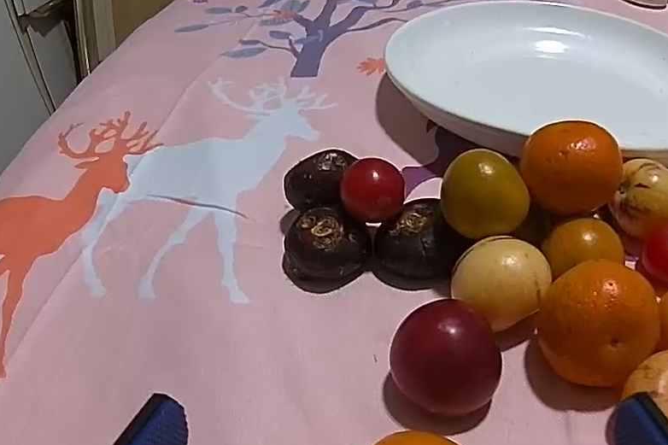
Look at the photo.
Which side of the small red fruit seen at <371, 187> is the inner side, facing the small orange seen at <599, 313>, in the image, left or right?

right

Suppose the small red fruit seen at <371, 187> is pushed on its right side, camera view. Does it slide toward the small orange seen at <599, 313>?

no

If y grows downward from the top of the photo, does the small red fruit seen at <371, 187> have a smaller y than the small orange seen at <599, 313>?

yes

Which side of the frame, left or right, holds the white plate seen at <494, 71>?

right

